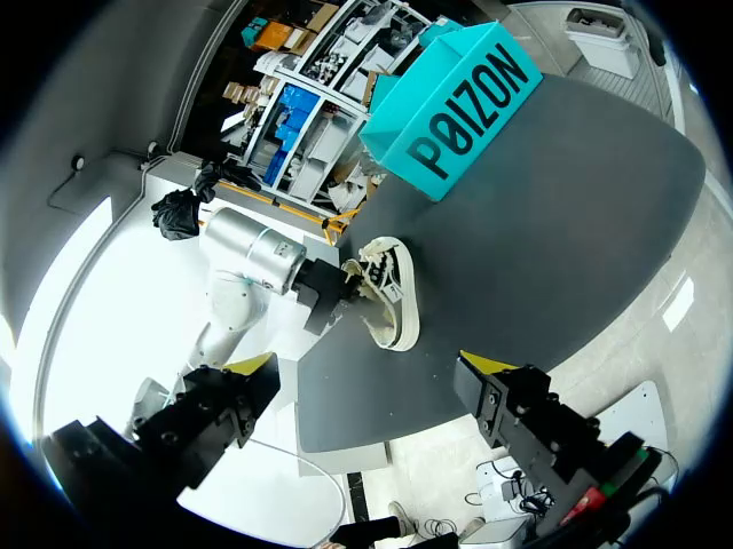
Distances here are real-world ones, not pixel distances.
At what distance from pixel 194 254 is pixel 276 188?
1.16m

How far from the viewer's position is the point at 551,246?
246mm

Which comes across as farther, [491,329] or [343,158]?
[343,158]

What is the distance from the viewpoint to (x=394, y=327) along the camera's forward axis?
0.40m

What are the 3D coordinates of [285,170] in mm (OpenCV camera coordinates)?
(-876, -1073, 2285)

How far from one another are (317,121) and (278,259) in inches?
88.03

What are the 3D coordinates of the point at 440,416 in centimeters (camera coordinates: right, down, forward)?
(10.9, 21.9, 30.6)

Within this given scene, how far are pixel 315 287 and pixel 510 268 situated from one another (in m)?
0.29

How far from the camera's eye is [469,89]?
303 mm

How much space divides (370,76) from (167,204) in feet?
6.27

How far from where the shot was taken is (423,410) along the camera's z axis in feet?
1.10

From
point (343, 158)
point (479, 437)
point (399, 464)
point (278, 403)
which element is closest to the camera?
point (479, 437)

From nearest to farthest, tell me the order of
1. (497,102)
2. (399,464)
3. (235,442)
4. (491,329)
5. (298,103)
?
(235,442), (491,329), (497,102), (399,464), (298,103)

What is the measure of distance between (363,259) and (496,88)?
0.44 meters

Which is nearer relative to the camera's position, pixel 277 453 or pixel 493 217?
pixel 493 217

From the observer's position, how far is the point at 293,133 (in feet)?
6.46

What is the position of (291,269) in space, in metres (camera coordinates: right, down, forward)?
(-0.121, -0.005, 0.366)

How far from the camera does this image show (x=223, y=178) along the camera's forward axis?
6.091 ft

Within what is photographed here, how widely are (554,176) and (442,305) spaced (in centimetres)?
27.9

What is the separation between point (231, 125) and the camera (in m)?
2.65

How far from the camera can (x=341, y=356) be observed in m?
0.61

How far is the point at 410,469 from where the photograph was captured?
3.402ft
